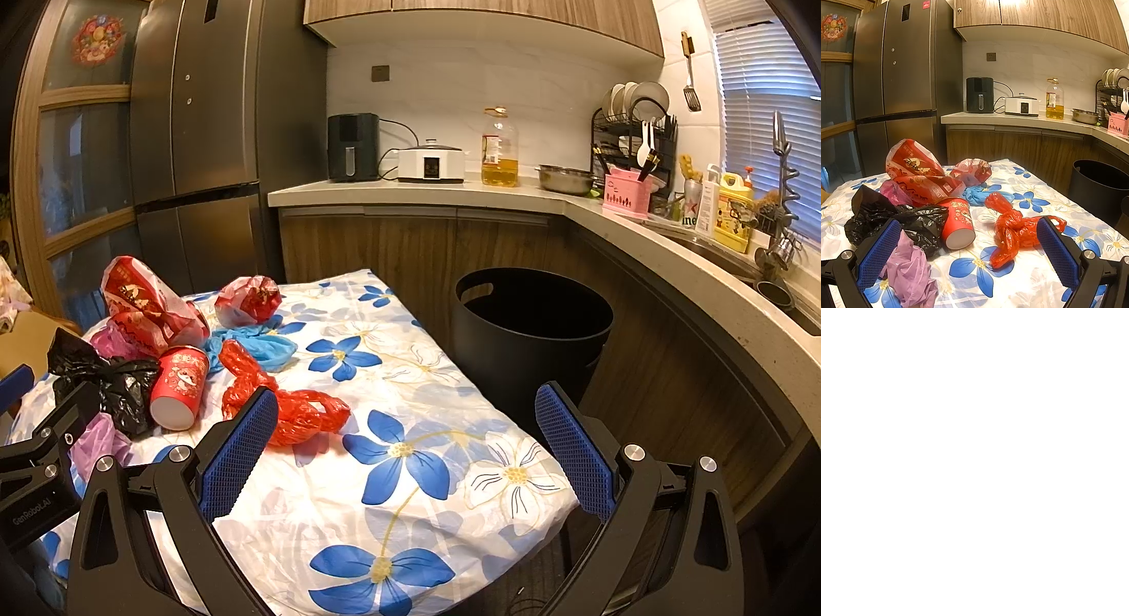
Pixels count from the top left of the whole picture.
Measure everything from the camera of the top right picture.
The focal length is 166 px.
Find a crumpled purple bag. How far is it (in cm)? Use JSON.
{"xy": [912, 277], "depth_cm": 16.1}
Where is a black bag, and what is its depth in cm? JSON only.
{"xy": [904, 223], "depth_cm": 24.7}
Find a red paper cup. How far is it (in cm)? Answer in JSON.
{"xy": [959, 223], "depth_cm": 25.4}
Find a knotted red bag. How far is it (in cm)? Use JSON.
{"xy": [1011, 235], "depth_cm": 24.6}
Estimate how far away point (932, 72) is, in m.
0.815
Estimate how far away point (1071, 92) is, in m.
1.189
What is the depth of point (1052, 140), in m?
0.919
